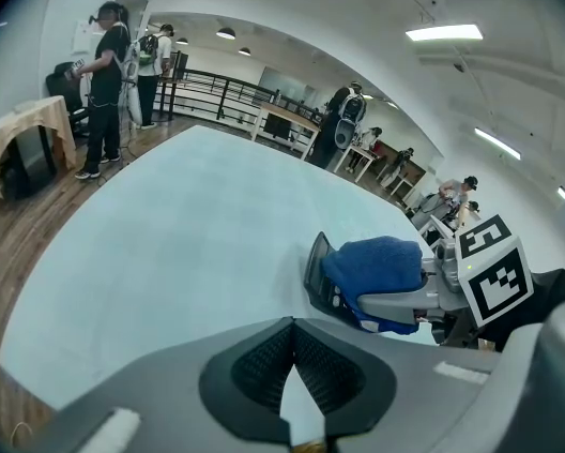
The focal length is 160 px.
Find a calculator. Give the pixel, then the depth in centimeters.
not in the image
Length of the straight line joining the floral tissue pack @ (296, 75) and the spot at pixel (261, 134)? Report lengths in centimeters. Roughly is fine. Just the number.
no floral tissue pack visible
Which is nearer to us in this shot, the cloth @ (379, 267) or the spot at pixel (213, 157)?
cloth @ (379, 267)
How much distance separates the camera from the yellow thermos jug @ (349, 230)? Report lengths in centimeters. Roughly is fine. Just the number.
yellow thermos jug not found
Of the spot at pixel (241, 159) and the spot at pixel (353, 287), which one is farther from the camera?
spot at pixel (241, 159)
